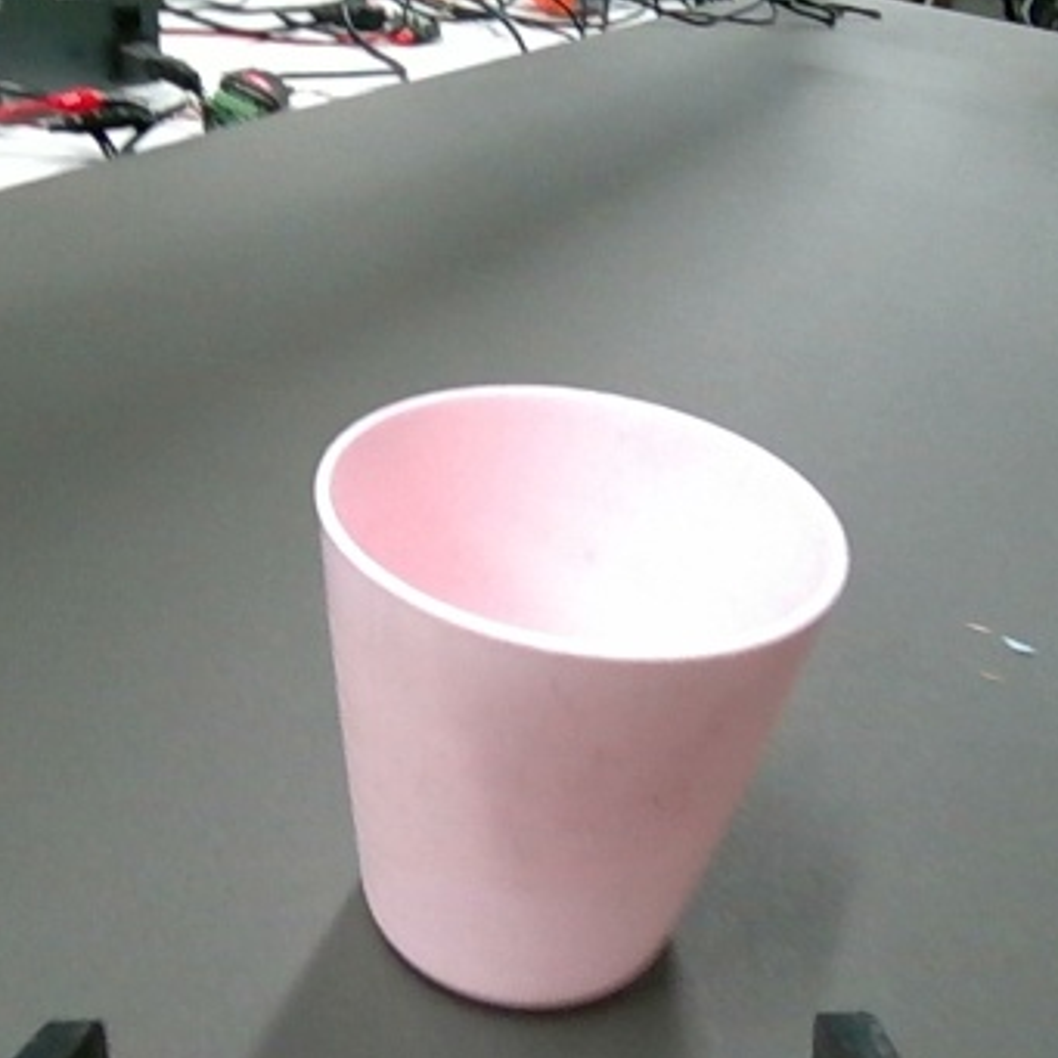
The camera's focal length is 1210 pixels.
Can you estimate how long the pink cup at (584, 584) is?
[A] 5.9 centimeters
[B] 16.0 centimeters
[C] 3.6 centimeters
[D] 9.7 centimeters
D
Set the gripper width for the pink cup at (584, 584): how wide is it?
[A] 13.1 centimeters
[B] 6.5 centimeters
B
Report the depth value at the pink cup at (584, 584).
[A] 20.6 centimeters
[B] 12.5 centimeters
A
